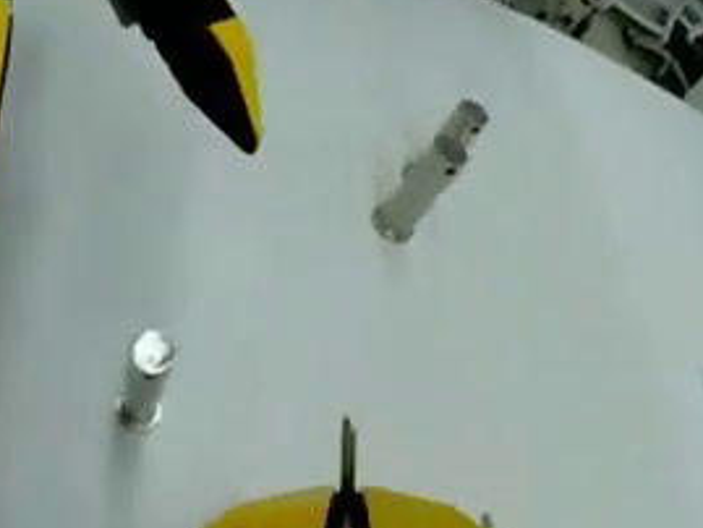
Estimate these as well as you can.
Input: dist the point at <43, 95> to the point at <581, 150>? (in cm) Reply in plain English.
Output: Looks like 43.2 centimetres.
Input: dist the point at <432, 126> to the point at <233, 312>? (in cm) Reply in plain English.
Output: Looks like 21.3 centimetres.
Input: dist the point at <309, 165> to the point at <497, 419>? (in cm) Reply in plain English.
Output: Looks like 17.3 centimetres.
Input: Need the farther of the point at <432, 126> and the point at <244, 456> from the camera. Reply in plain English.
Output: It would be the point at <432, 126>.
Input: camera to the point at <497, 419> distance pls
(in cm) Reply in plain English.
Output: The point at <497, 419> sits about 27.2 centimetres away.
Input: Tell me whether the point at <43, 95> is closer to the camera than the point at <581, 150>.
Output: Yes
